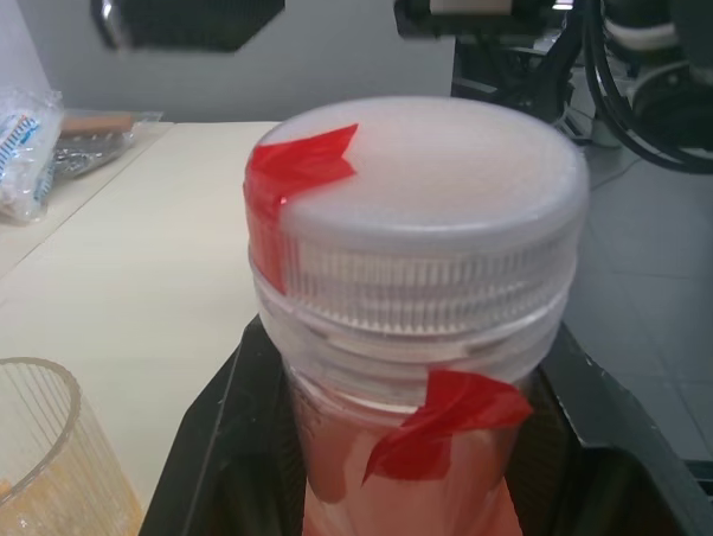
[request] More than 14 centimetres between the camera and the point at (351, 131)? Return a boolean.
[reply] false
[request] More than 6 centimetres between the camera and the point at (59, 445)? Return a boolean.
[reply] true
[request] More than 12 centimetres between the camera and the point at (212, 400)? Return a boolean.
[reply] false
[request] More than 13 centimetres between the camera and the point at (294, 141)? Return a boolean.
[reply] false
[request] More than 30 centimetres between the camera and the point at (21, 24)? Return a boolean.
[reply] true
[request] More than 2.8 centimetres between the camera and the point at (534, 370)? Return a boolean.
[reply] true
